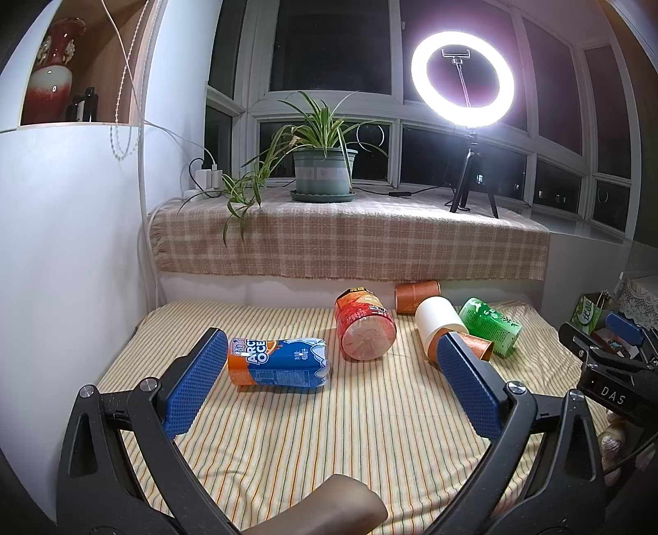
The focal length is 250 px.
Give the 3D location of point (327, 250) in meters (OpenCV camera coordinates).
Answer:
(-0.005, -0.021, 0.469)

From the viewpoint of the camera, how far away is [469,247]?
0.464m

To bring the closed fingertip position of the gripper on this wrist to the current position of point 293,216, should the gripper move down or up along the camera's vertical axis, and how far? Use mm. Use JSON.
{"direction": "up", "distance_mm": 115}

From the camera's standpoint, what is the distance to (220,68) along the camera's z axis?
815mm

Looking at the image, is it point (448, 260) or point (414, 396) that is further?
point (448, 260)

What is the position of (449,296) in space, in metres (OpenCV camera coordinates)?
(0.261, 0.076, 0.506)

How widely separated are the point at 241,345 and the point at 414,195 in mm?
698

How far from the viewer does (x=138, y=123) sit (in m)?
0.359

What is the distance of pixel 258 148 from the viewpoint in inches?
43.05

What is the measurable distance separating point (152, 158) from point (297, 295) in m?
0.457

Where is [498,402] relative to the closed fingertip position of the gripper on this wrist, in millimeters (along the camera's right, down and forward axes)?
(53, 9, -73)

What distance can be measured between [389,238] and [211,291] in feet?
1.266

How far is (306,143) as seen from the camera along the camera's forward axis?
1.631 feet

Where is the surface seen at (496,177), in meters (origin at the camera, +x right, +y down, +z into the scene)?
(0.952, -0.475, 1.158)

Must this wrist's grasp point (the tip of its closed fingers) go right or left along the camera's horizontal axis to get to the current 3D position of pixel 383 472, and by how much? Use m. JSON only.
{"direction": "right", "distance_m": 0.056}

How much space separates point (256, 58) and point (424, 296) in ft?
4.099

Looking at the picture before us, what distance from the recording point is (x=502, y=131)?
3.393ft

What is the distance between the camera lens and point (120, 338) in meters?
0.359

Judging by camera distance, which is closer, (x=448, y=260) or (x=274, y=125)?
(x=448, y=260)

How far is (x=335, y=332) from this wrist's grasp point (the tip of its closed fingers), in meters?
0.311

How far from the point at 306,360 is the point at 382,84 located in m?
1.219

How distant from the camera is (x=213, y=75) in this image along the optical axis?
0.801 m

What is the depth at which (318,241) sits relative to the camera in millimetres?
463

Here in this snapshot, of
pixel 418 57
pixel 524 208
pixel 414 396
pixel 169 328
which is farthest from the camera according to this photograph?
pixel 524 208

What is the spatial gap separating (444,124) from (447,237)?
93.0 centimetres

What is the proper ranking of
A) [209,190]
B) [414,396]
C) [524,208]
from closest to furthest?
[414,396] < [209,190] < [524,208]

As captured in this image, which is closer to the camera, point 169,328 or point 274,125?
point 169,328
